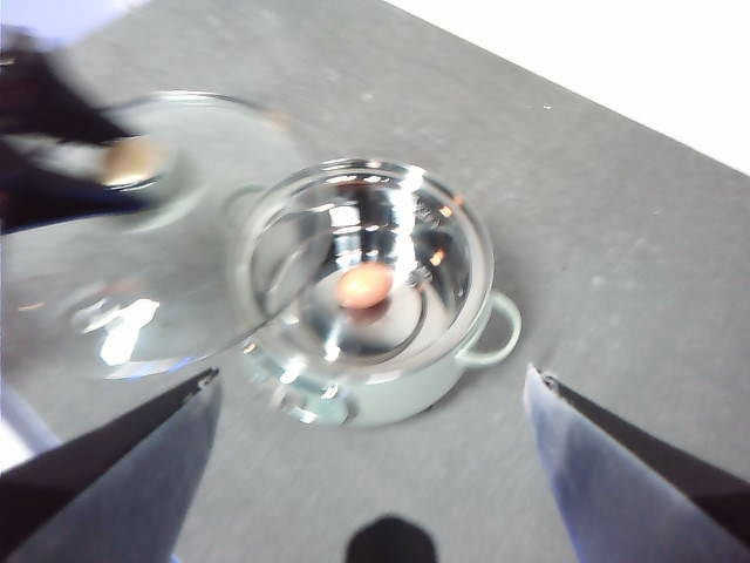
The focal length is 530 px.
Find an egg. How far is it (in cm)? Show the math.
Pixel: (363, 287)
Endpoints: (336, 285), (391, 285)
Size in pixels = 391 − 336 = 55 px
True size ≈ 5.6 cm
Depth = focal length × true size ÷ size in pixels = 530 × 5.6 ÷ 55 = 54.0 cm
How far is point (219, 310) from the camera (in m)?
0.587
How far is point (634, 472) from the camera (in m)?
0.089
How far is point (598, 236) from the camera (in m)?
0.648
